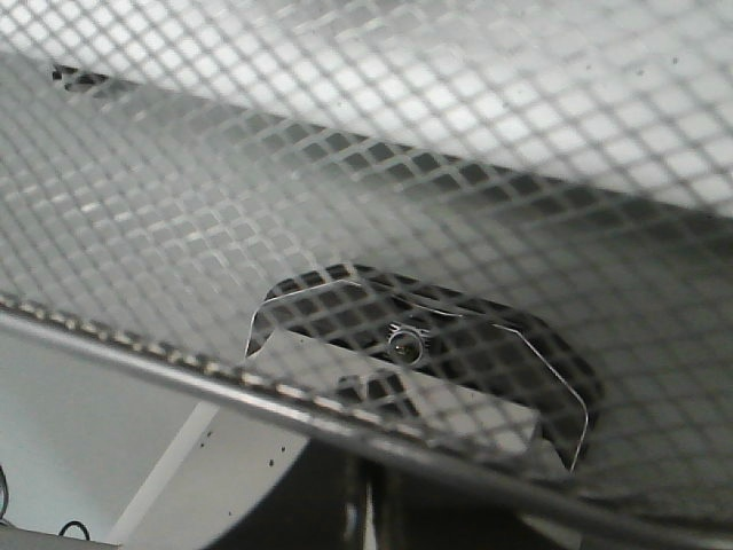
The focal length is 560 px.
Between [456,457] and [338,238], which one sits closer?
[456,457]

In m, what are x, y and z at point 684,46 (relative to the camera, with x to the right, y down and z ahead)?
(0.089, -0.059, 0.157)

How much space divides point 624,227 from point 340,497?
0.135 metres

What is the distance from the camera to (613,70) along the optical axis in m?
0.164

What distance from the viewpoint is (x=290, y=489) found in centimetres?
7.6

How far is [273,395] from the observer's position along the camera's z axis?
0.123 m

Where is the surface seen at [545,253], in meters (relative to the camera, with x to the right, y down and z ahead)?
(0.059, -0.003, 0.181)

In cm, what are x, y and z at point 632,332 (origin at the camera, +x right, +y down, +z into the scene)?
(8.7, 2.3, 18.3)

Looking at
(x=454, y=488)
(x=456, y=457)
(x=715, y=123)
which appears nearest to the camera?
(x=454, y=488)

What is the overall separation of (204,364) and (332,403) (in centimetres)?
3.7

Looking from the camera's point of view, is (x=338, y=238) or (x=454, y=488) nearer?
(x=454, y=488)

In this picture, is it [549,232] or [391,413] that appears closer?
[391,413]

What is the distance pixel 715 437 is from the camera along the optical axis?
0.183 meters

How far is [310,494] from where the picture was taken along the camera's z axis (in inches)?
2.88

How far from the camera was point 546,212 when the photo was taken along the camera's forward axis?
17.6 cm

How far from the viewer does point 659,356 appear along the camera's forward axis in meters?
0.183

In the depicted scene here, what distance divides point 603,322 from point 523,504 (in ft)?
0.298

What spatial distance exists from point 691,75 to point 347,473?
146mm

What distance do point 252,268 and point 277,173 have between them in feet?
0.115

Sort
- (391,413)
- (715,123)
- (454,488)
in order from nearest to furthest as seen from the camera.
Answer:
(454,488), (391,413), (715,123)

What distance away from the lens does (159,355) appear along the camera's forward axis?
0.443ft

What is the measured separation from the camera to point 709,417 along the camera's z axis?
0.183 metres

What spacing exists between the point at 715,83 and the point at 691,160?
0.070 ft
